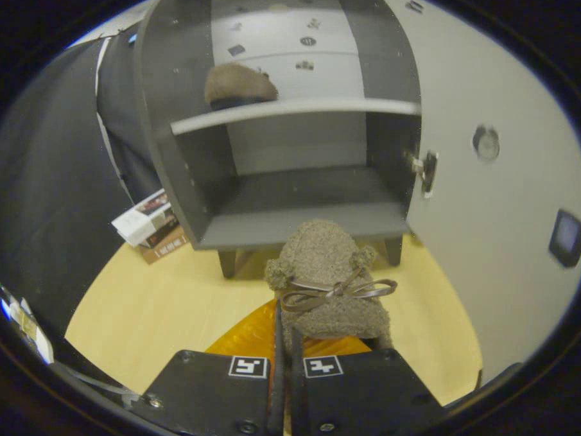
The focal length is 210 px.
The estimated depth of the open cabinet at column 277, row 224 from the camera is 35.5 centimeters.
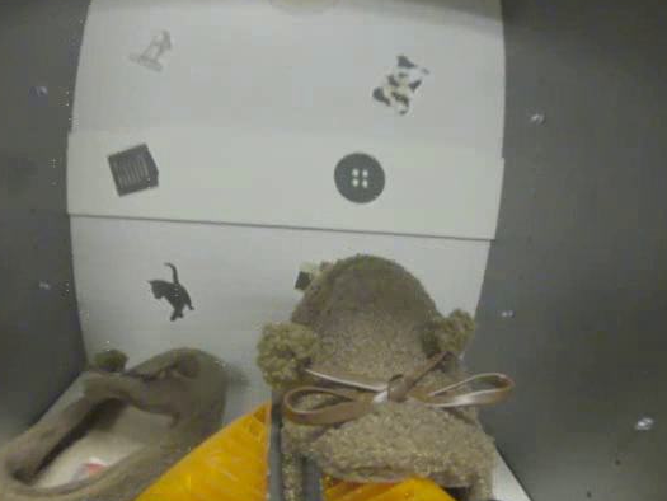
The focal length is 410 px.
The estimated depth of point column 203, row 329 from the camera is 30.2 centimeters.
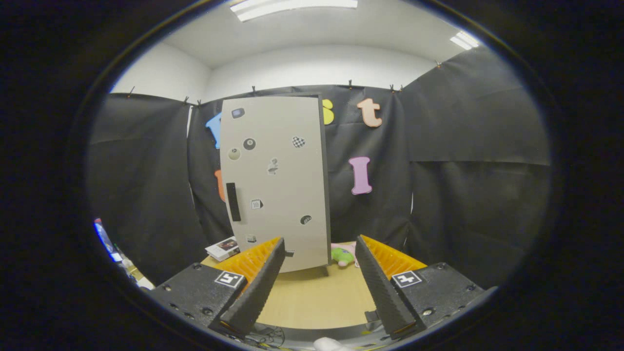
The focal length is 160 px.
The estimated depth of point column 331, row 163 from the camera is 99.8 centimeters.
